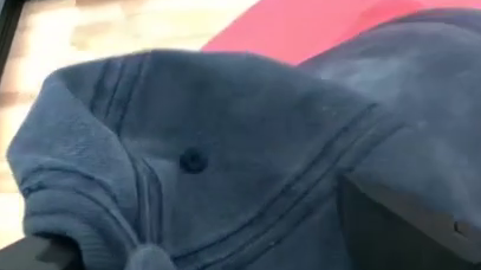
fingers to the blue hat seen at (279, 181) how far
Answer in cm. 1.0 cm
